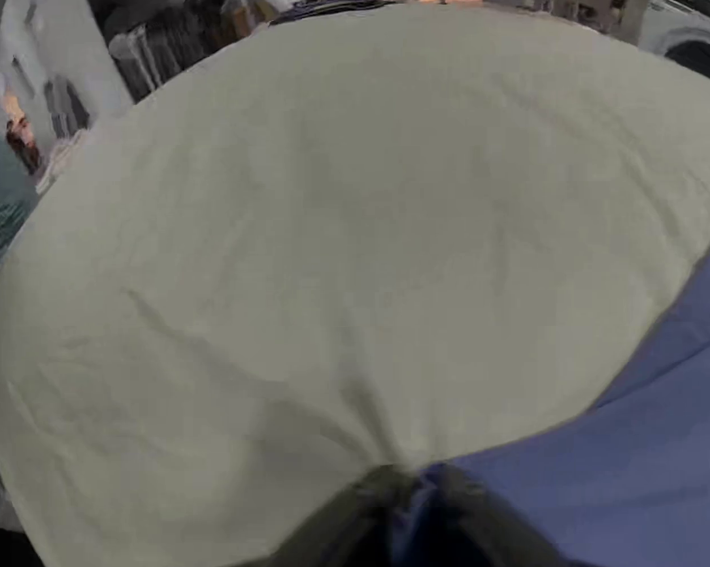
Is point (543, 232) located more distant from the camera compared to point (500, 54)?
no
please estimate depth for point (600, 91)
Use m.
0.230
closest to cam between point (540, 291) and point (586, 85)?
point (540, 291)
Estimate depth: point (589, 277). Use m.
0.133
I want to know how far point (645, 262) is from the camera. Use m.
0.133
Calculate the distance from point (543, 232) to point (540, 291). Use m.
0.034
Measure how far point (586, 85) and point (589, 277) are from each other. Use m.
0.262
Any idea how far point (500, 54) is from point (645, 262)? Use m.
0.303
